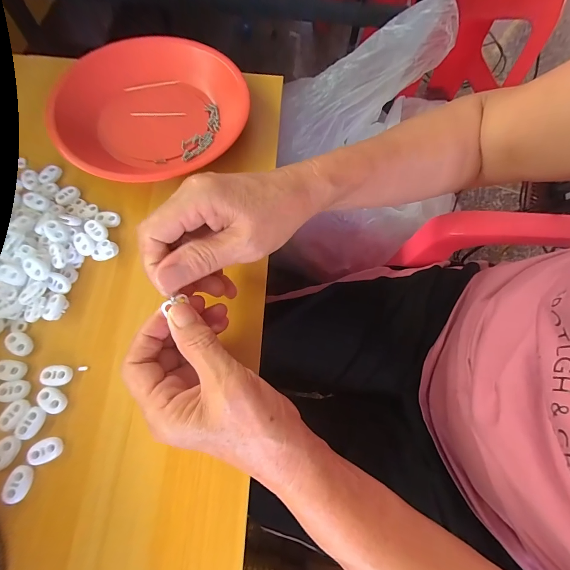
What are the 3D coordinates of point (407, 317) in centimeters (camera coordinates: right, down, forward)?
(15.8, 4.2, 40.2)

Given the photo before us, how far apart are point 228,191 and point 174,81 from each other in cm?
25.7

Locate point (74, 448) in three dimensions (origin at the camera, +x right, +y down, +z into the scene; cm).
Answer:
(-15.4, 12.0, 23.0)

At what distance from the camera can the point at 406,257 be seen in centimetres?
45.0

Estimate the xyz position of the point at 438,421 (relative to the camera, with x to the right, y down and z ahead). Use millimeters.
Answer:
(165, 147, 336)

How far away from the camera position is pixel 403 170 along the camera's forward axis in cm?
26.9

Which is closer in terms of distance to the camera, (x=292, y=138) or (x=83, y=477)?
(x=83, y=477)

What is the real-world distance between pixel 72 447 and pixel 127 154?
27.2 cm

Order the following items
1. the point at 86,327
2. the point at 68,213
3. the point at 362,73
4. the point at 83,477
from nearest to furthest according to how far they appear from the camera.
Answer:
the point at 83,477 → the point at 86,327 → the point at 68,213 → the point at 362,73

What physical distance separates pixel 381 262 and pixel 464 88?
0.967 m

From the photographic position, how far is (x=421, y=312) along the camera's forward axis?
0.397 metres

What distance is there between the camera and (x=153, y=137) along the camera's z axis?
33.5 centimetres

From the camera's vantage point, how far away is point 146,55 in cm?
35.5

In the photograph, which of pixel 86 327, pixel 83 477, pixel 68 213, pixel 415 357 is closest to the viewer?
pixel 83 477

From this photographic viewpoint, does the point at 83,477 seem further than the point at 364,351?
No

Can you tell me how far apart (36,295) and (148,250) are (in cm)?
13.5

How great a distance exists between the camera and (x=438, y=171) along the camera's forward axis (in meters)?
0.290

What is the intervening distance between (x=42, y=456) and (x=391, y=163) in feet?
1.130

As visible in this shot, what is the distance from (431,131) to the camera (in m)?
0.280

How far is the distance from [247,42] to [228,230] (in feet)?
4.194

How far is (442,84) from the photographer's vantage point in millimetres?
1075

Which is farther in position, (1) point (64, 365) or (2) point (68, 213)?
(2) point (68, 213)

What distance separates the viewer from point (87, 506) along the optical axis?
22.2 cm
